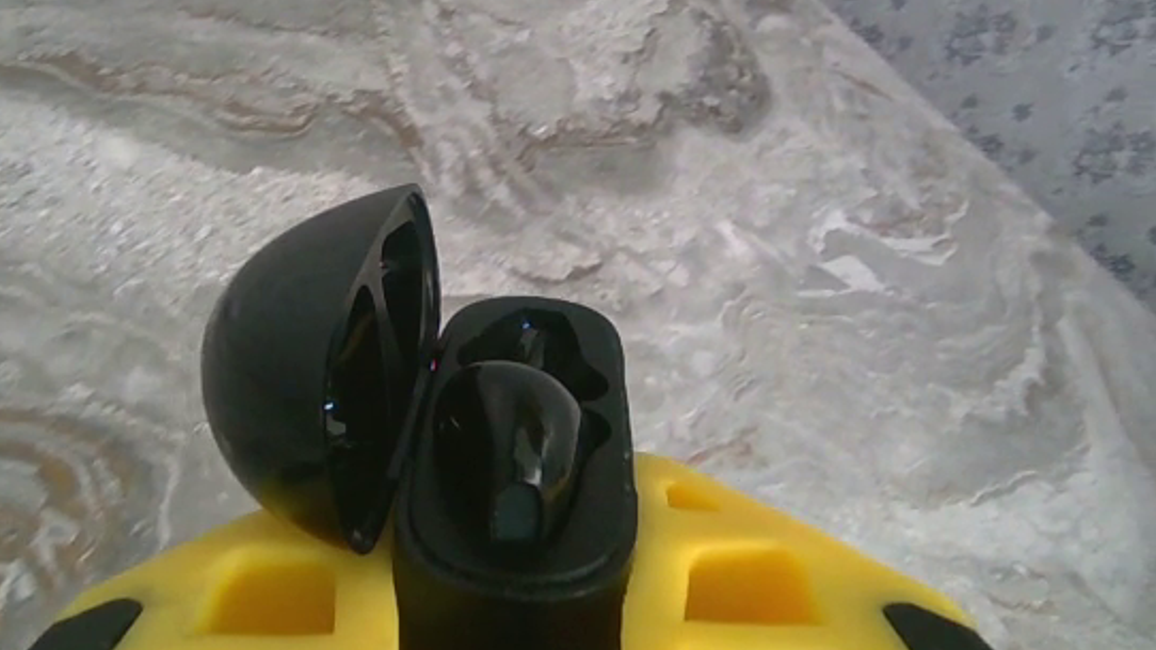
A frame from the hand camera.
> To keep the lid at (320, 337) from colliding with the glossy black earbud at (510, 433), which sideways direction in the image should it not be moved, right or left?
right
> In a pixel editor, which arrow, right or left, would you hold to drag a marker placed on the glossy black earbud at (510, 433) over to the lid?
left
